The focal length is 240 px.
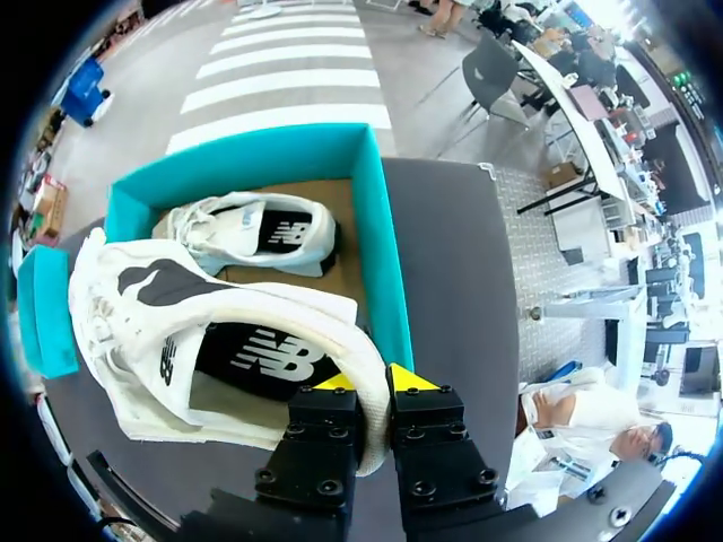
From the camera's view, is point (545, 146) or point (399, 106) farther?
point (545, 146)

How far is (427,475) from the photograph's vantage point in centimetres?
4.9

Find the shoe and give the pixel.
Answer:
(137,328)

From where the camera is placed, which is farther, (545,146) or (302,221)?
(545,146)

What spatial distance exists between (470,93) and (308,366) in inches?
92.63

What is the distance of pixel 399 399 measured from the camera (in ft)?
0.27

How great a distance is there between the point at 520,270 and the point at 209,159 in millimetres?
1708

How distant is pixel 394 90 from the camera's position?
132.9 centimetres

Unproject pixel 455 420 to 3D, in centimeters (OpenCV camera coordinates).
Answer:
(2.9, 5.3, 7.4)

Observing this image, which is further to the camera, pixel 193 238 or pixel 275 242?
pixel 275 242

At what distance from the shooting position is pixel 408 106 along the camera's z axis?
4.391 feet

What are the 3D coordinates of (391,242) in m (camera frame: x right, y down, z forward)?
(0.014, -0.035, 0.232)

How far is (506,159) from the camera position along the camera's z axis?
1.51 metres

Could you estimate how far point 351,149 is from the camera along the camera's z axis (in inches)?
10.96

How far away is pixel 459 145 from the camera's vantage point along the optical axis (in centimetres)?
140.3

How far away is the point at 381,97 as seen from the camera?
1.27 meters

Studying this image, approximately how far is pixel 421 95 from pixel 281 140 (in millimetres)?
1730

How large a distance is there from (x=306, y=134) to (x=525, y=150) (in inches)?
86.26
